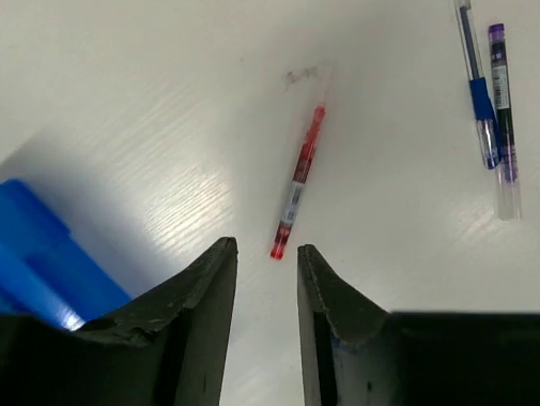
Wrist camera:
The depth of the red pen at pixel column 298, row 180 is 29.9cm.
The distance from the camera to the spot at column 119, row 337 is 6.1cm.
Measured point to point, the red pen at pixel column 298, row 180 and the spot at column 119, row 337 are 24.4cm apart.
